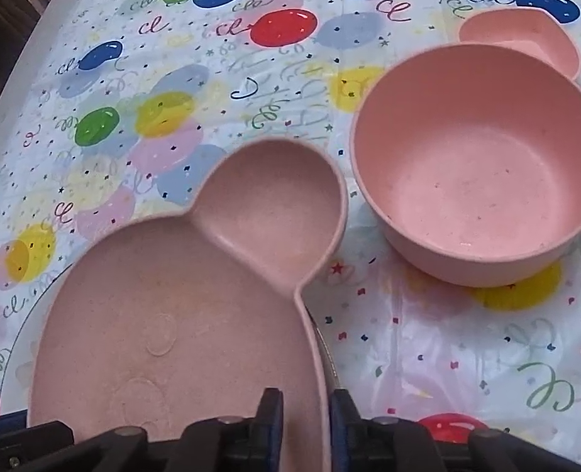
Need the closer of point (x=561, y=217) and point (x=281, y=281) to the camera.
point (x=281, y=281)
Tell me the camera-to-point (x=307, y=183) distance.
178mm
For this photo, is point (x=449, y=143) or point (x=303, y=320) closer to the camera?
point (x=303, y=320)
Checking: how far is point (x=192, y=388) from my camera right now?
177mm
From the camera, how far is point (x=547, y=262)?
169mm
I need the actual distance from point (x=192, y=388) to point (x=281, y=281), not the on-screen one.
58mm
